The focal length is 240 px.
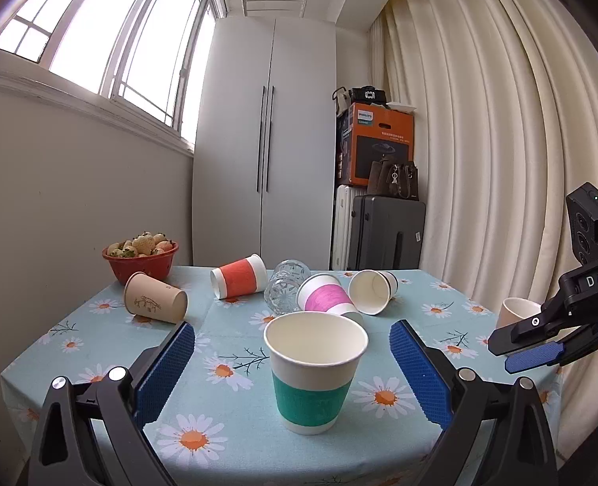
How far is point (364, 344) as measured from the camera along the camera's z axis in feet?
0.506

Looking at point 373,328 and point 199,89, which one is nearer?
point 373,328

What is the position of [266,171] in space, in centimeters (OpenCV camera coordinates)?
(-22.4, -49.2, 162.9)

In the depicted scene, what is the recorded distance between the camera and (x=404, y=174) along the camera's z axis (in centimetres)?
125.9

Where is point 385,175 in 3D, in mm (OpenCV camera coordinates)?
(486, -383, 1280)

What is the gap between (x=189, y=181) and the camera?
158.9 cm

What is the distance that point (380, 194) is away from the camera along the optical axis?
1.298 meters

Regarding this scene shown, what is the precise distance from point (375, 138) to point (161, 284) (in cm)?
144.6

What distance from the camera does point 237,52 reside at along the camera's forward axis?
1.415 m

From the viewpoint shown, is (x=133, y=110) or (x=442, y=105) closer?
(x=133, y=110)

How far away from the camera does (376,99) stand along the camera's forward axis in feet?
4.343

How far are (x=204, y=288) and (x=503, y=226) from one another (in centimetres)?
106.8

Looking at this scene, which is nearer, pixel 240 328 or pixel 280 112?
pixel 240 328

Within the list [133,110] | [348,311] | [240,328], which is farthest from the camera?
[133,110]

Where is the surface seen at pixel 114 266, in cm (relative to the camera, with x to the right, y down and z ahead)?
(-37.3, 4.2, 39.2)

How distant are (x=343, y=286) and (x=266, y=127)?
55.83 inches

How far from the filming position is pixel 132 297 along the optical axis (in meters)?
0.292

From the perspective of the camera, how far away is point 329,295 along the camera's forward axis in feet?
1.042

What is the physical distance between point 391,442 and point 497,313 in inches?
36.84

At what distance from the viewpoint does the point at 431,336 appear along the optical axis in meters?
0.313

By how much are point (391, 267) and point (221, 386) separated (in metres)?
1.238

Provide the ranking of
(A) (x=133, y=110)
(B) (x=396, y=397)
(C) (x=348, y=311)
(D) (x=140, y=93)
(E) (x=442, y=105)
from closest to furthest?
(B) (x=396, y=397), (C) (x=348, y=311), (A) (x=133, y=110), (D) (x=140, y=93), (E) (x=442, y=105)

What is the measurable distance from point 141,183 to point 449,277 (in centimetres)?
156.4
